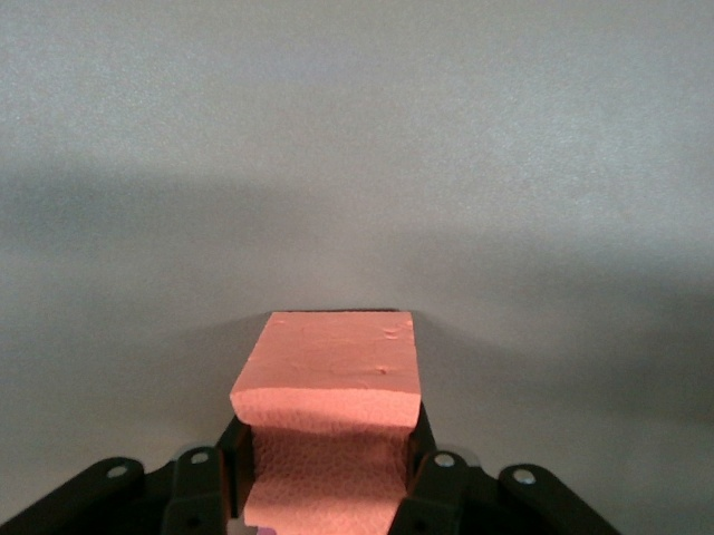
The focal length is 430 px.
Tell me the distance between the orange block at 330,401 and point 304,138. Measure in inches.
around 4.1 in
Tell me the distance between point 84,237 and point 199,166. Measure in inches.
around 2.3 in
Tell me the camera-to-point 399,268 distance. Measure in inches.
around 7.4 in
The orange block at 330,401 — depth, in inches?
around 4.9 in
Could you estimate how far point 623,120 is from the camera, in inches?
around 7.0 in
